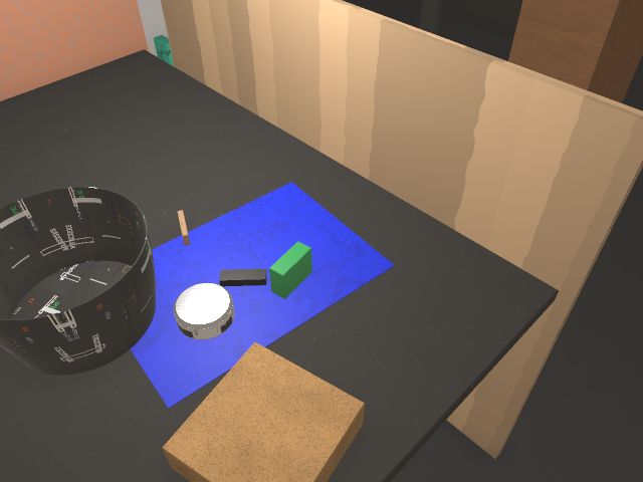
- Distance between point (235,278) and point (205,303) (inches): 3.1
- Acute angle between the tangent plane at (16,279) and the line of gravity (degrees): 10
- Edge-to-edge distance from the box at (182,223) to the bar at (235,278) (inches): 3.7
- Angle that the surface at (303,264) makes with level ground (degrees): 89
